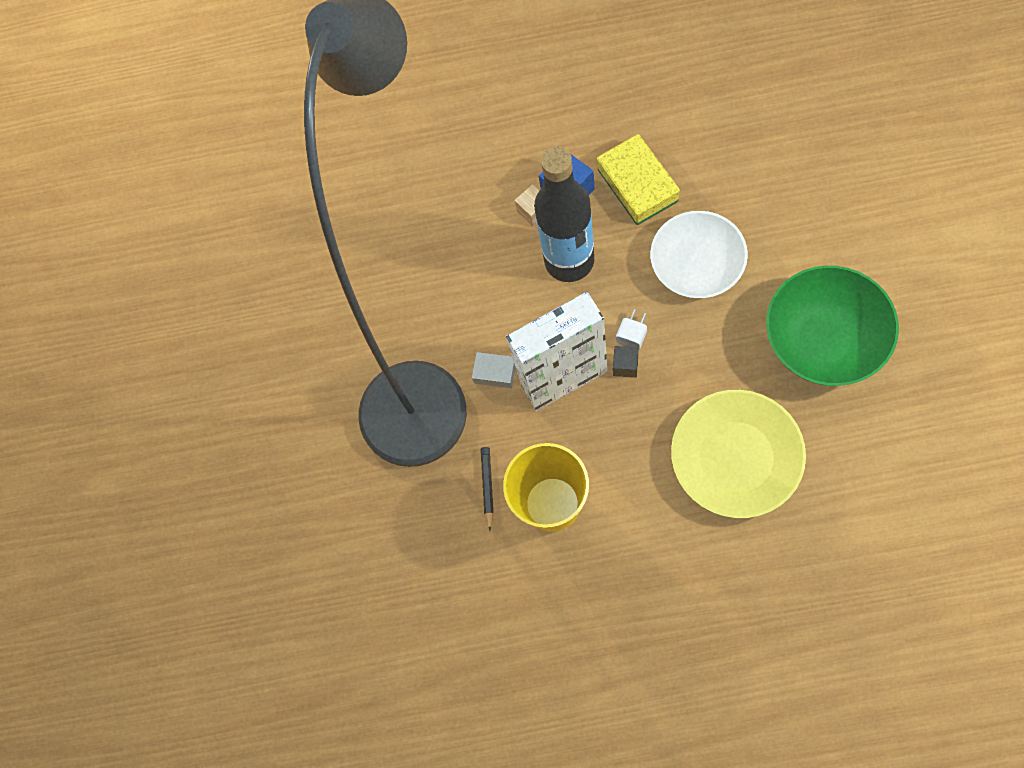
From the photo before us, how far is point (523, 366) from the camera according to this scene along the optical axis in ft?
3.464

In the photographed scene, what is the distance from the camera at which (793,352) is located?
3.890 ft

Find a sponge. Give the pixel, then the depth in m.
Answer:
(638, 179), 1.248 m

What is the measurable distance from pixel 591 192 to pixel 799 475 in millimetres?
421

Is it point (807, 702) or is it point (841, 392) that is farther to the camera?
point (841, 392)

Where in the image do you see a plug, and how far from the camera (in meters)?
[631,332], 1.195 meters

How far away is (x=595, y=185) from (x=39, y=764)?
35.62 inches

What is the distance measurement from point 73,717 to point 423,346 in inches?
22.05

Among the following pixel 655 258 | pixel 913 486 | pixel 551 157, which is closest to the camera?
pixel 551 157

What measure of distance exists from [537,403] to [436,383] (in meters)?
0.120

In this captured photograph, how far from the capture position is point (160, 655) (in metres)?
1.162

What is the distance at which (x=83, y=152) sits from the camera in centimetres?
138.0

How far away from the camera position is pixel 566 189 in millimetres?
1070

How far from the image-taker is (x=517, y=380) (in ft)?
3.995

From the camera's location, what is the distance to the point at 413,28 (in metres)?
1.385

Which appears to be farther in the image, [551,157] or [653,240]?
[653,240]

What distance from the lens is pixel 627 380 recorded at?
120.4 cm

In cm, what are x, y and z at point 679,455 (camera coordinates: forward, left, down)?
(115.1, -18.2, 7.8)

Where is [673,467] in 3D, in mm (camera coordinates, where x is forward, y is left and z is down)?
(1143, -175, 90)
